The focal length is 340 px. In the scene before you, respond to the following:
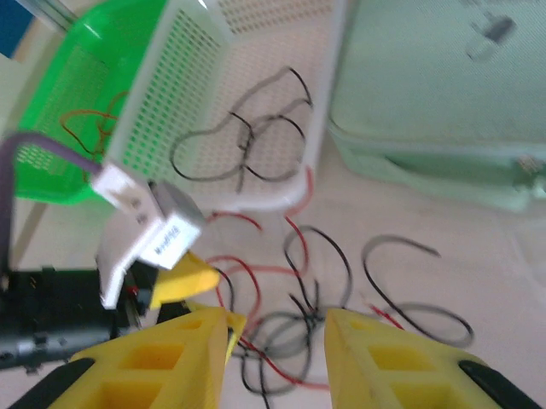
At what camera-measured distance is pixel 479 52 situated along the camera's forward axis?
264 mm

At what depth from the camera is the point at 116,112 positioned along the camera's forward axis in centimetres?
61.0

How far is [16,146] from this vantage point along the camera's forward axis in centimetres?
17.1

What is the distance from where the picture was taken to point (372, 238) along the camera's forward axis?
334 millimetres

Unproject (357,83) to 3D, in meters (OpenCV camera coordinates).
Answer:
(0.077, -0.109, 0.301)

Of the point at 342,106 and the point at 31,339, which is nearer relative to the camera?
the point at 31,339

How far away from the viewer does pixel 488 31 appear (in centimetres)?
26.6

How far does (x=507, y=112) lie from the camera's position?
0.238 meters

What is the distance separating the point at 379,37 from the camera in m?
0.308

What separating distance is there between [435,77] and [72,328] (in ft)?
1.036

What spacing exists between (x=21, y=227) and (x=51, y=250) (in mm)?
140

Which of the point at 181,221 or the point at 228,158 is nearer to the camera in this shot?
the point at 181,221

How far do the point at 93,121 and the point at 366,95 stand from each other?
537 mm

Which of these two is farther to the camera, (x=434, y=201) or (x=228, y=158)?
(x=228, y=158)

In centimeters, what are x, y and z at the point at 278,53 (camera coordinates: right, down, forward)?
(1.0, -21.7, 47.8)

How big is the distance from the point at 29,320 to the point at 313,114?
0.246 metres

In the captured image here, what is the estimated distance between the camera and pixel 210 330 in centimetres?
7.6
